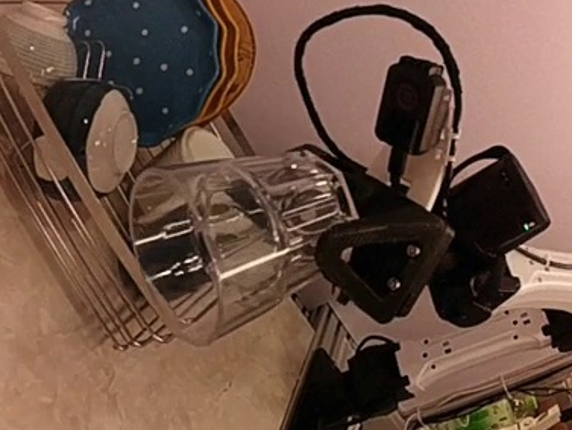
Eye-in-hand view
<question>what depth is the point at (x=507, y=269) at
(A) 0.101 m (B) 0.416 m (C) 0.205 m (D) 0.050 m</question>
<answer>(B)</answer>
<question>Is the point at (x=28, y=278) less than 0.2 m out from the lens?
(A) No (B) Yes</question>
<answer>(A)</answer>
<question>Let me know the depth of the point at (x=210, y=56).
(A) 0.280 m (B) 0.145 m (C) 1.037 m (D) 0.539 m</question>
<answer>(D)</answer>
